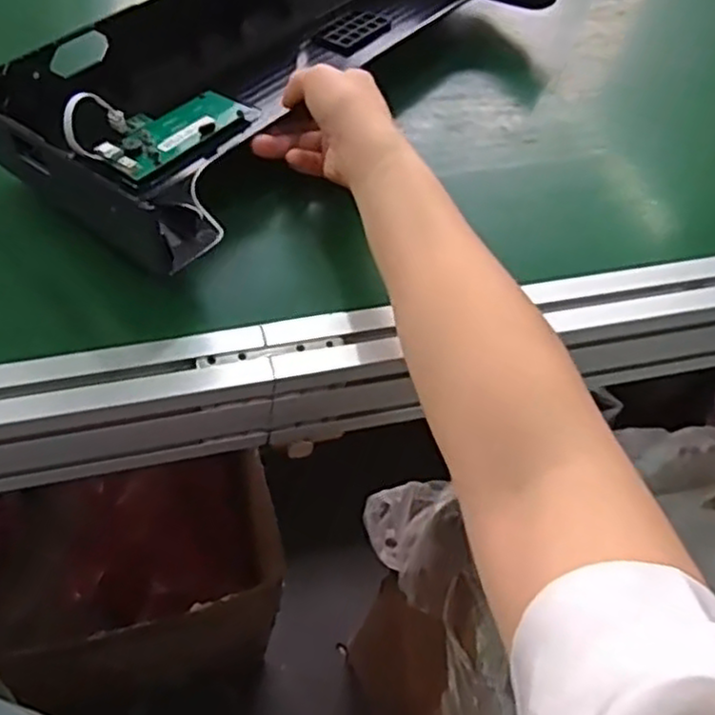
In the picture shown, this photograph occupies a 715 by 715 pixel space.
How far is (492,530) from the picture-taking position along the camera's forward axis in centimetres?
31.0

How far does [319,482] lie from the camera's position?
3.671 feet

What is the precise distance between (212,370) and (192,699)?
0.795 meters

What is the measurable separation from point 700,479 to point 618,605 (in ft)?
1.927

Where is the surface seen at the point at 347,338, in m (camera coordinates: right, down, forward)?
(-0.009, -0.012, 0.443)

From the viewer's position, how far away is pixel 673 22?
1.536 metres

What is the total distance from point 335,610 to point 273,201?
756mm

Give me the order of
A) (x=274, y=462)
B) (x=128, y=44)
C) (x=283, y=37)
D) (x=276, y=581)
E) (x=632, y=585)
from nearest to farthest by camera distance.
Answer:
(x=632, y=585), (x=128, y=44), (x=283, y=37), (x=276, y=581), (x=274, y=462)

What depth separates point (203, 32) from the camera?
0.544 metres

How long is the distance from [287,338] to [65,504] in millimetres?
702

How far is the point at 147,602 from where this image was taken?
2.961ft

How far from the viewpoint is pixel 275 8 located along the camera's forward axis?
596mm

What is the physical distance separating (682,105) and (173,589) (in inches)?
55.75

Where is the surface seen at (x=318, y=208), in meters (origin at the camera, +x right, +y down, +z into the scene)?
(-0.032, -0.110, 0.525)

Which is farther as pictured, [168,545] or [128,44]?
[168,545]

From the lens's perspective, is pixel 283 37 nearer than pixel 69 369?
No

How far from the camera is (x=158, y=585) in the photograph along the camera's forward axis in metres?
0.909

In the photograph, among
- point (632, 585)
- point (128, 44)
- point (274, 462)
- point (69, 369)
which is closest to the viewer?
point (632, 585)

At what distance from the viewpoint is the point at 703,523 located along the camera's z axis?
0.724m

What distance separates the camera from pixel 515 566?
0.962ft

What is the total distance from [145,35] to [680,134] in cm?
141.0

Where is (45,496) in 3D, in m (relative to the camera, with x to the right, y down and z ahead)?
(-0.450, 0.198, 0.987)

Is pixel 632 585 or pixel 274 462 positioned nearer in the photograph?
pixel 632 585
